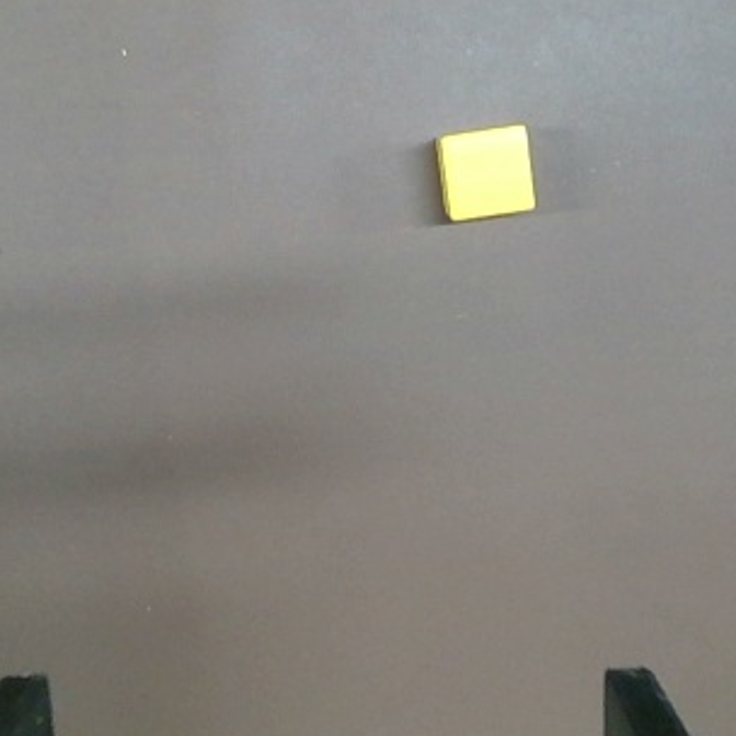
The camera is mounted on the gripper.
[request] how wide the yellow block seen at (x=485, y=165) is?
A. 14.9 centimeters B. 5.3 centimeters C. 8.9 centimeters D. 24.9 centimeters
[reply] B
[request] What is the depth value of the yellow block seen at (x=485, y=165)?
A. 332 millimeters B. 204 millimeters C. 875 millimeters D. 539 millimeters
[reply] D
